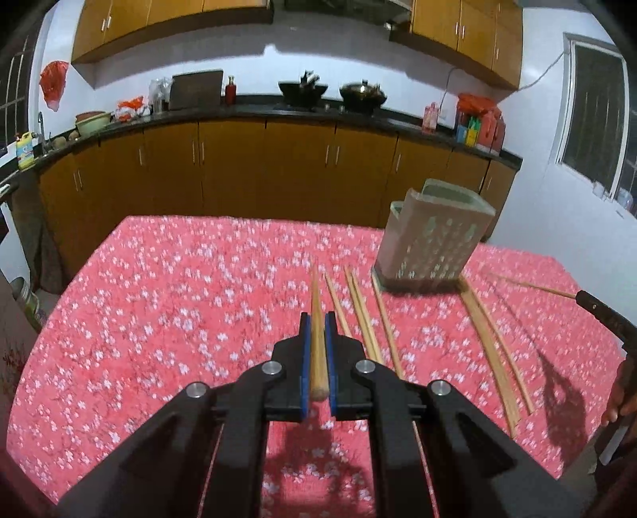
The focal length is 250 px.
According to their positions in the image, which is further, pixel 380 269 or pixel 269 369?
pixel 380 269

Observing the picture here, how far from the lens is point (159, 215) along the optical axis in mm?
1371

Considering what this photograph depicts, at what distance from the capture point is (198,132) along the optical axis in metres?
1.106

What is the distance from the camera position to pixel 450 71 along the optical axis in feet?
4.623

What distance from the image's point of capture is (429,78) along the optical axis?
4.800 ft

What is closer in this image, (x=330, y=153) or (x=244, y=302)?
(x=244, y=302)

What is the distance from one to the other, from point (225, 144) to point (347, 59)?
1.146 m

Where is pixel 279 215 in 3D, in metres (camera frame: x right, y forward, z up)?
(-0.240, 1.507, 0.280)

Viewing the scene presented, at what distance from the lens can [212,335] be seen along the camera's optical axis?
23.4 cm

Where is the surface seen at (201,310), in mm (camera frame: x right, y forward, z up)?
(-135, 258, -59)

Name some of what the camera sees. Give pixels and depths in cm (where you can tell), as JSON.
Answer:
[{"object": "grey perforated utensil holder", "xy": [433, 235], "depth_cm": 26.9}, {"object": "table", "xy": [179, 299], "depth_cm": 26.3}, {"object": "kitchen counter", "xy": [259, 112], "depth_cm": 111.0}, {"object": "wooden chopstick", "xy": [317, 319]}]

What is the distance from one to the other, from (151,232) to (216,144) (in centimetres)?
103.9

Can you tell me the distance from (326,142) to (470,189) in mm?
1131

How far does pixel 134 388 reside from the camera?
0.532 feet

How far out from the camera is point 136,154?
1.089 metres

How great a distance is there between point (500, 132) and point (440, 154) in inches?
33.36

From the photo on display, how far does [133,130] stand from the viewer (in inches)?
39.10

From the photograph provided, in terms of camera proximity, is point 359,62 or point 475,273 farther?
point 359,62
